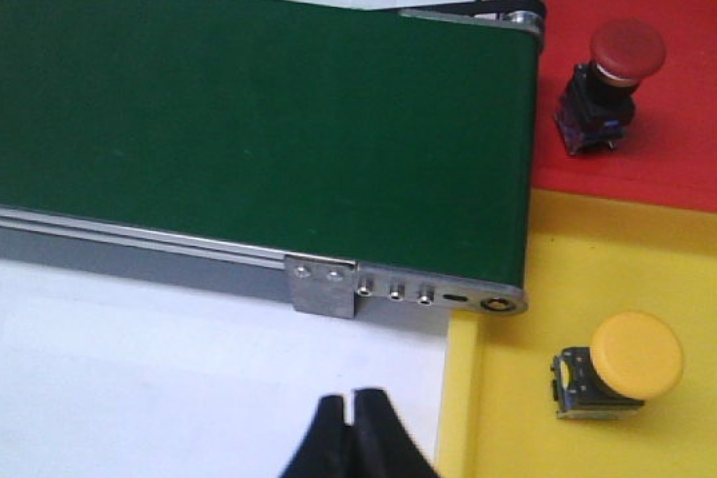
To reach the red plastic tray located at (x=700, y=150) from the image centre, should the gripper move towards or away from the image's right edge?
towards
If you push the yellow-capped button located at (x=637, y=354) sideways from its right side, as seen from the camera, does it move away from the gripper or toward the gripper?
toward the gripper
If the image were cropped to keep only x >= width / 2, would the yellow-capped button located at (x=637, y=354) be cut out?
no
